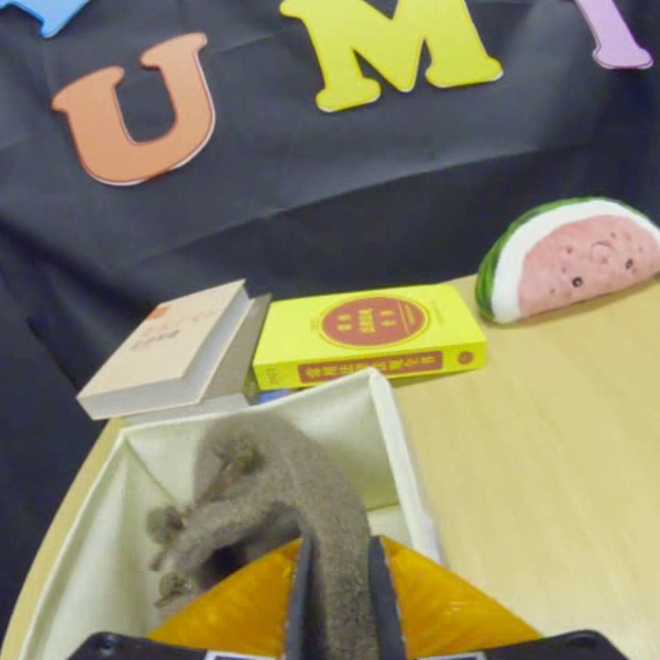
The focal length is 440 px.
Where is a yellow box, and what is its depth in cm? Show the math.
Location: (400, 329)
Endpoints: (257, 346), (479, 324)
Apparent size = √((479 - 257)² + (346 - 324)²) = 223 px
Physical size ≈ 27.2 cm
Depth = focal length × physical size / apparent size = 440 × 27.2 / 223 = 53.7 cm
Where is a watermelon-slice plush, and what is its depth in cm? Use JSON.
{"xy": [582, 247], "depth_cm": 51.1}
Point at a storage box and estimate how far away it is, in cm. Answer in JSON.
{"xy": [363, 427], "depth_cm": 26.9}
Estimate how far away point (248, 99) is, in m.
0.666
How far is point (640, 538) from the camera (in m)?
0.248
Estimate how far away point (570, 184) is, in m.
0.760
